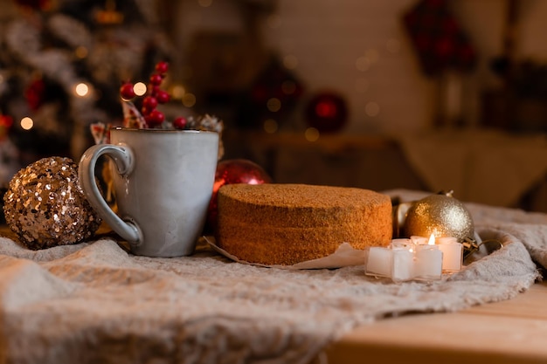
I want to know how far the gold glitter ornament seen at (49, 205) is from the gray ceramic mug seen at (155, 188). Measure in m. 0.090
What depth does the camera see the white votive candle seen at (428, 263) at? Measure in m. 0.767
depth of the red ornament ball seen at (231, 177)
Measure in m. 0.938
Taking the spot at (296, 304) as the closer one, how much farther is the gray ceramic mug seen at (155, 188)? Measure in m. 0.120
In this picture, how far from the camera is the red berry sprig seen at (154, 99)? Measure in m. 0.879
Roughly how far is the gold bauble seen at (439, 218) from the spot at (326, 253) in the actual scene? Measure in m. 0.119
